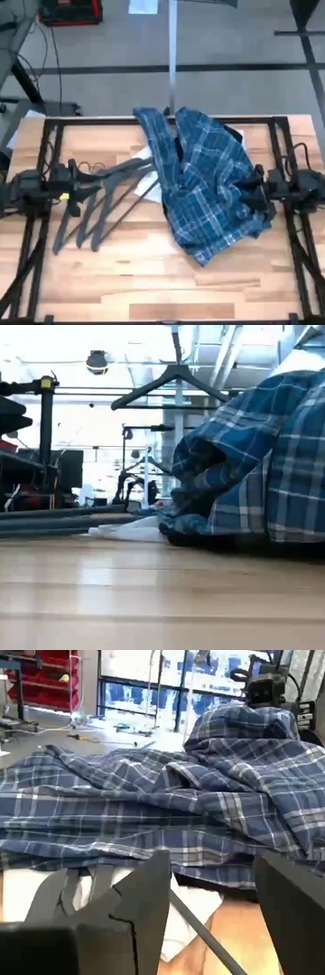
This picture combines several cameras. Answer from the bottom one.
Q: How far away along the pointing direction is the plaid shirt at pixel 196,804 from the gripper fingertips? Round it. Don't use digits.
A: twenty-seven centimetres
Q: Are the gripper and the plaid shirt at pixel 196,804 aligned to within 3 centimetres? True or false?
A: false
